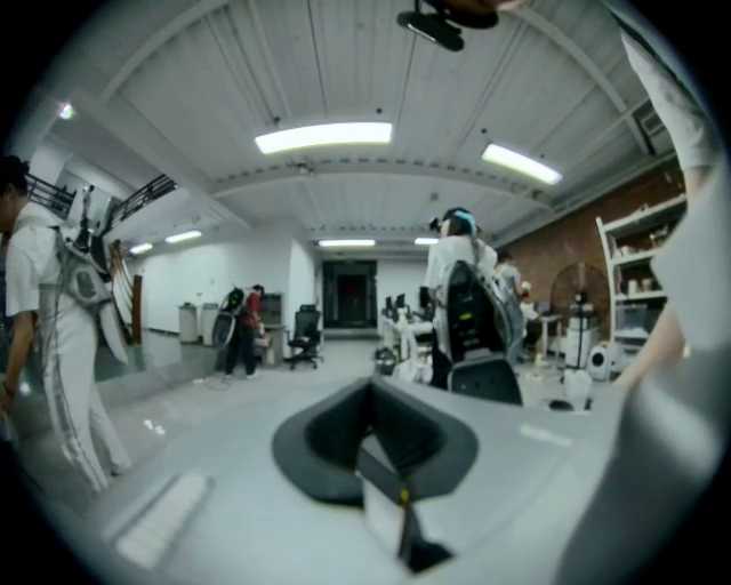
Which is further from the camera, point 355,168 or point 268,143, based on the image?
point 355,168

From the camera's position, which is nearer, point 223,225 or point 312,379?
point 312,379

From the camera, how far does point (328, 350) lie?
3566mm

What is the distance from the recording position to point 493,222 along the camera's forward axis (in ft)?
10.38

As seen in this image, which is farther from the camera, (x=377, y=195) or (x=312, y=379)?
(x=377, y=195)

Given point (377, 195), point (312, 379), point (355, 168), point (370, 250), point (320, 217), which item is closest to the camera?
point (355, 168)

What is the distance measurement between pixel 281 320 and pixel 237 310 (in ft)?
3.12

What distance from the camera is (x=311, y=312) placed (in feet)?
9.96

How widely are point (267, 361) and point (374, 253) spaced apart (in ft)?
11.23

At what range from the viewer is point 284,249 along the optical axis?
2949mm

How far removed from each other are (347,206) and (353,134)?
1.78m

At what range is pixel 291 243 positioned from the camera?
297.1 centimetres

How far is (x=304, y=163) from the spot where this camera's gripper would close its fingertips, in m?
2.03

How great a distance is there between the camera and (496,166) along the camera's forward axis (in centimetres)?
163.9

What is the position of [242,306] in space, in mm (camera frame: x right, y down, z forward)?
(-1562, 193, 1923)

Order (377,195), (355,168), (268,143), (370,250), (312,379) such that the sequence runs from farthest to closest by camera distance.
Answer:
(370,250)
(377,195)
(312,379)
(355,168)
(268,143)

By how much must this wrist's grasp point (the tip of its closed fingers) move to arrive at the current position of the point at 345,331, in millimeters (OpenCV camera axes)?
(-535, 1026, 4404)

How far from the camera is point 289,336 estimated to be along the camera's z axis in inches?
111.10

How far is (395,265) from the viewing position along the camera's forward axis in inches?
181.22

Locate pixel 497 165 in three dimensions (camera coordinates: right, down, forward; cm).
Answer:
(173.4, -166.5, 161.4)

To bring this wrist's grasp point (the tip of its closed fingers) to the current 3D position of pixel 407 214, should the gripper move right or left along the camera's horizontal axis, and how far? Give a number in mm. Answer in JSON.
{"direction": "right", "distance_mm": 806}

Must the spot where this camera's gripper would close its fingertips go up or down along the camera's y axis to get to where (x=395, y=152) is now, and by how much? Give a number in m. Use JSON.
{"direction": "up", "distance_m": 1.680}

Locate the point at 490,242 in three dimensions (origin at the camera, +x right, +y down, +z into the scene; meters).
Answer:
(3.346, -1.310, 3.911)

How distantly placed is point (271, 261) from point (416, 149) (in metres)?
2.87

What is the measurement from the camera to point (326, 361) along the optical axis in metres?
2.83

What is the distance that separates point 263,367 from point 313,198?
282.8 cm

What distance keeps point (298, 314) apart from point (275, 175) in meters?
2.22
